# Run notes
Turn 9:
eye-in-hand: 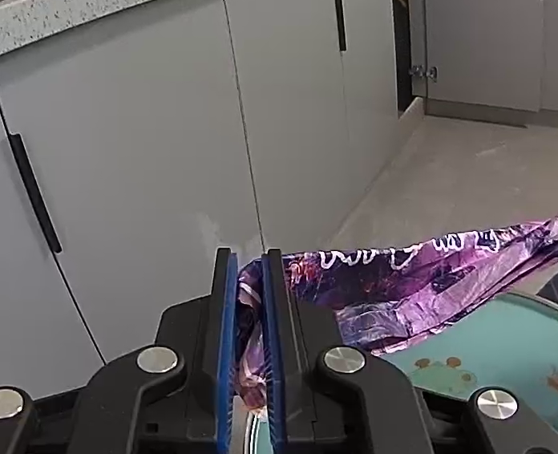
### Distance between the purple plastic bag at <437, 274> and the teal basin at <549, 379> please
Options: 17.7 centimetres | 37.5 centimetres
17.7 centimetres

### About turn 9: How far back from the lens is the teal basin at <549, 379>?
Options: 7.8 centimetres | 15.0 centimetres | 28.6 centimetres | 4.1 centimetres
28.6 centimetres

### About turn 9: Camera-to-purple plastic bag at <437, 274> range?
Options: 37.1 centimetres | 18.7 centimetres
18.7 centimetres

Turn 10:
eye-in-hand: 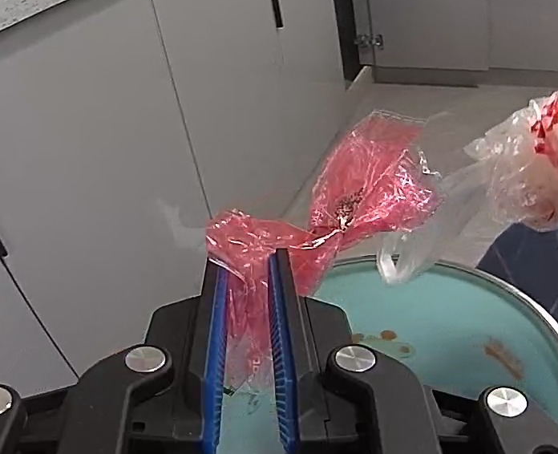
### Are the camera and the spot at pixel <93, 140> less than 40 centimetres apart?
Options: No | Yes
No

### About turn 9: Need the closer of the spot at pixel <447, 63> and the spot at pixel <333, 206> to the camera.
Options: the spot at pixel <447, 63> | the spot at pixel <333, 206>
the spot at pixel <333, 206>

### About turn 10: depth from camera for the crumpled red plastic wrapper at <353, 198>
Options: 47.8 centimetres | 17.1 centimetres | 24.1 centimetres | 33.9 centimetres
17.1 centimetres

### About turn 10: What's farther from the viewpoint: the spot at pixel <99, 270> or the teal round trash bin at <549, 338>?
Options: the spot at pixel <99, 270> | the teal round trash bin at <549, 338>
the spot at pixel <99, 270>

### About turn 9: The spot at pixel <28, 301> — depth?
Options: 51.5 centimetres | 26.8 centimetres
51.5 centimetres

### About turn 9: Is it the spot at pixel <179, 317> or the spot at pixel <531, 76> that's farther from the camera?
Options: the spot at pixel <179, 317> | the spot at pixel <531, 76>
the spot at pixel <531, 76>

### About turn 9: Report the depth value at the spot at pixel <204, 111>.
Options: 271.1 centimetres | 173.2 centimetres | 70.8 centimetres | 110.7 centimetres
70.8 centimetres

